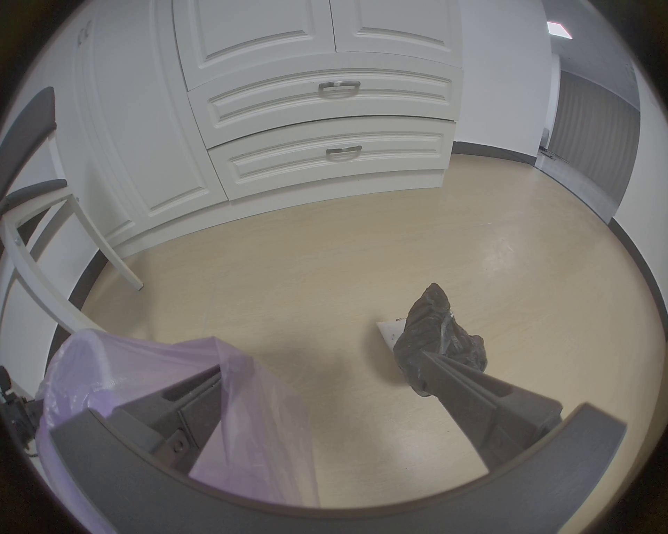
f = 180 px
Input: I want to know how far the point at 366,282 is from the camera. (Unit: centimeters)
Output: 36.5 centimetres
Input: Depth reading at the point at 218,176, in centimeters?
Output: 46.7 centimetres
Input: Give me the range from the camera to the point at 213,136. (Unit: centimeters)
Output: 37.5 centimetres
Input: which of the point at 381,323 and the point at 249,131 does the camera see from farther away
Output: The point at 249,131
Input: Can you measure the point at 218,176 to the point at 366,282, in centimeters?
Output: 54.2 centimetres
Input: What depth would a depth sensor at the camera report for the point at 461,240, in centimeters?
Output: 42.0 centimetres
